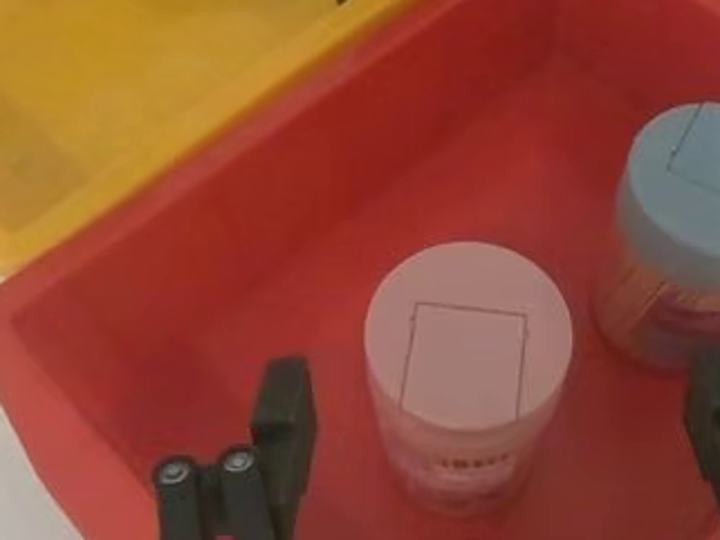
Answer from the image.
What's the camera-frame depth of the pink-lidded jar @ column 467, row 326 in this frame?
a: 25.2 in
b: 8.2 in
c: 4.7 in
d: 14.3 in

b

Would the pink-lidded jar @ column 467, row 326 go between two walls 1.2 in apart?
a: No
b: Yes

a

